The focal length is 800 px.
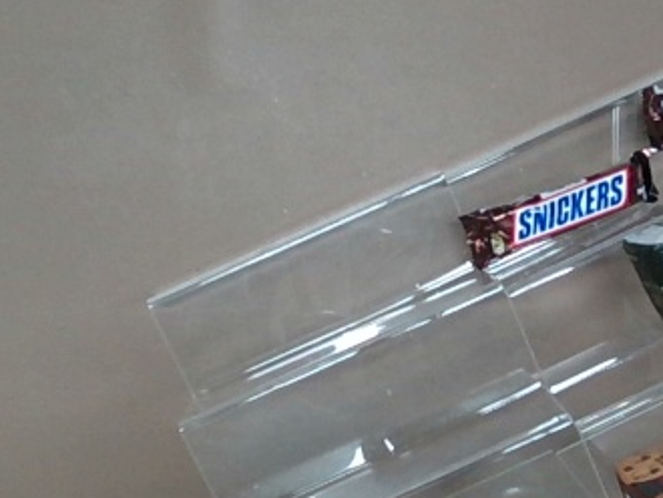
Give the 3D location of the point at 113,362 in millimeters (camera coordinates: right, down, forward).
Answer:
(-154, 81, 584)

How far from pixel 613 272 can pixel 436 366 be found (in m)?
0.15

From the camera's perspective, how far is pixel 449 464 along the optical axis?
1.762 feet

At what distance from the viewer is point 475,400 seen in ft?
1.85

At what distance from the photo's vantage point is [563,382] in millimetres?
569

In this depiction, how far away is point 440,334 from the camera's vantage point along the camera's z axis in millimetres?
565

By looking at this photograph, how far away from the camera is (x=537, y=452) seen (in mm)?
473

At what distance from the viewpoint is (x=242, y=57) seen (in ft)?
1.87

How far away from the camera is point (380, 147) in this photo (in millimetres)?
567

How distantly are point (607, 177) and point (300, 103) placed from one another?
0.22 meters

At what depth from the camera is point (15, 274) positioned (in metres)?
0.58

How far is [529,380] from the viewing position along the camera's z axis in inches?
21.00

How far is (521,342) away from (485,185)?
0.11 m

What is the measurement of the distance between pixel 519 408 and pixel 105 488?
0.30m

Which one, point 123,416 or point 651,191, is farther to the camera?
point 123,416

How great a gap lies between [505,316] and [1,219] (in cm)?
35.3

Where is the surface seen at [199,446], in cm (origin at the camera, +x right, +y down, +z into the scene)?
(-9.4, 14.2, 57.6)

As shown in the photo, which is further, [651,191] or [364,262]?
[364,262]

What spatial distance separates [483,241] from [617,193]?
0.09 metres

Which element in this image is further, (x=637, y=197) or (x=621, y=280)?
(x=621, y=280)

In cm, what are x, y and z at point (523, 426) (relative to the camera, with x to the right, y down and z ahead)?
(12.2, 11.4, 49.4)
